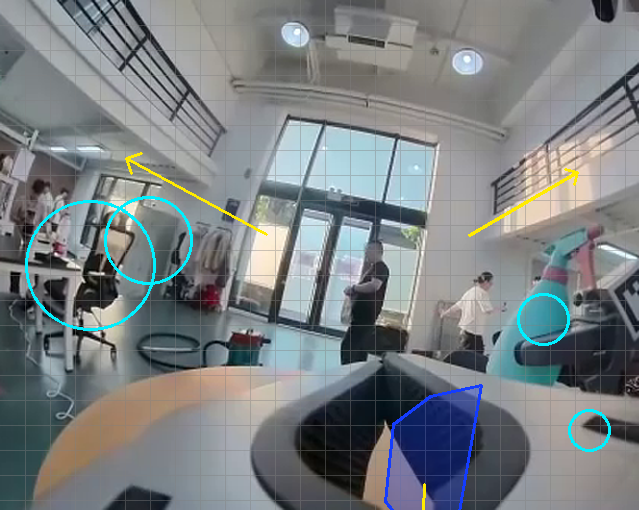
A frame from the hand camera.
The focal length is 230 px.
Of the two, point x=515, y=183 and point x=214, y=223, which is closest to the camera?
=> Looks like point x=515, y=183.
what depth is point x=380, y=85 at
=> I'd say 408 cm.
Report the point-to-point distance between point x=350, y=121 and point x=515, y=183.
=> ~353 cm
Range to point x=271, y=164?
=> About 472 cm.
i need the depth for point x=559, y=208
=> Roughly 162 cm.
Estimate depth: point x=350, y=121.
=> Estimated at 445 cm.
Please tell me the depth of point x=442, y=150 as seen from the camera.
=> About 383 cm.
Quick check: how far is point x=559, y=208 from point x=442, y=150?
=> It comes to 274 cm.
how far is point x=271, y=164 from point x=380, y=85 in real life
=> Best guess: 288 cm.
